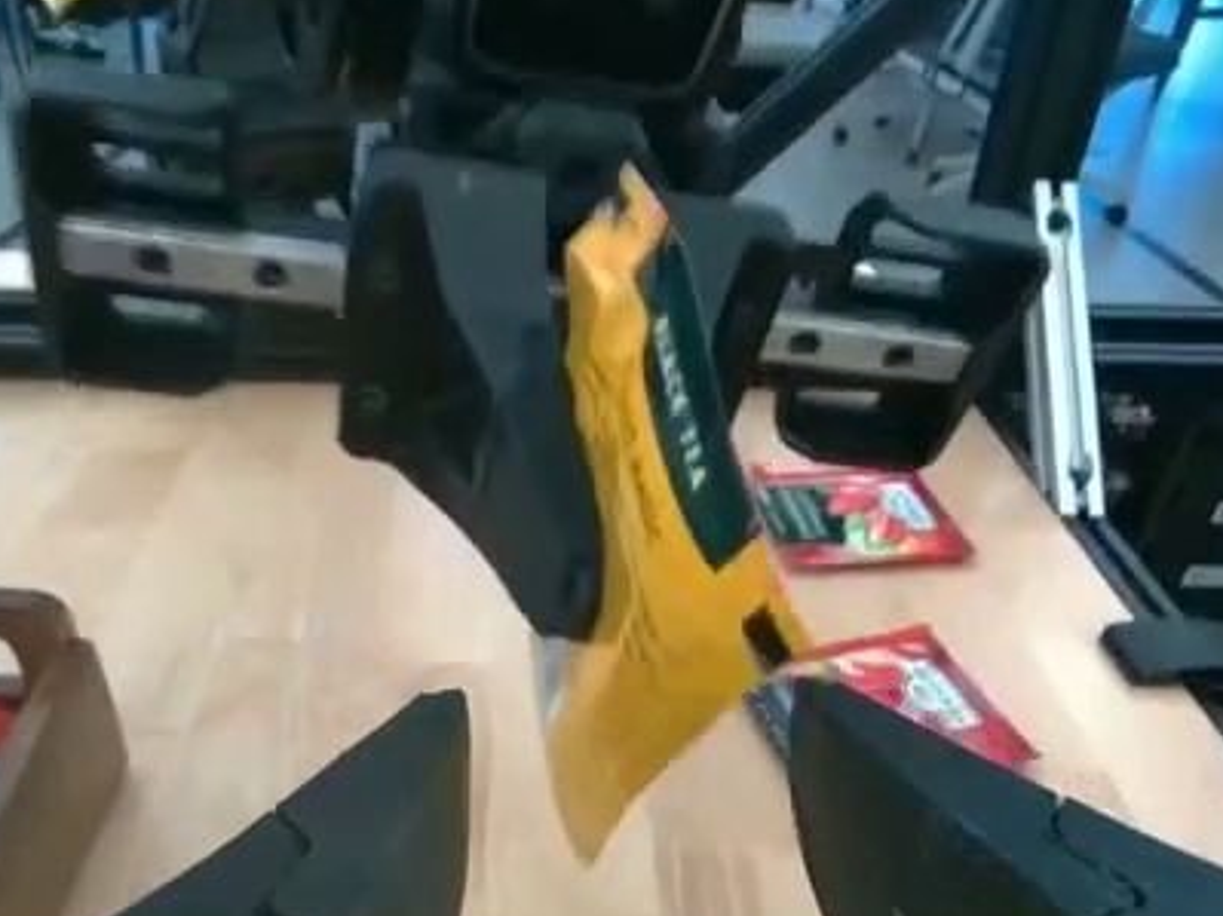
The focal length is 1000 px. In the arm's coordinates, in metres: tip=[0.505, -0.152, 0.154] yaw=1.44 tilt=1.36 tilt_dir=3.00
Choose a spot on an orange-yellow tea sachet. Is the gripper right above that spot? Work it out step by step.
Orange-yellow tea sachet: pixel (651, 528)
Spot straight below the gripper: (621, 710)
Gap right in the picture ~ 0.002 m
Gap up in the picture ~ 0.003 m
Picture right, in the arm's axes = (cos(yaw), sin(yaw)) = (cos(1.44), sin(1.44)) = (0.130, 0.991)
Picture up, in the arm's axes = (-sin(yaw), cos(yaw)) = (-0.991, 0.130)
Move = gap right * picture right + gap up * picture up = 0.002 * (0.130, 0.991) + 0.003 * (-0.991, 0.130) = (-0.003, 0.002) m
Goal = tip + move = (0.505, -0.152) + (-0.003, 0.002) = (0.502, -0.150) m
Length of the move = sqrt((-0.003)**2 + 0.002**2) = 0.004 m
Lined up (within 0.02 m)? 0.004 < 0.02, so yes
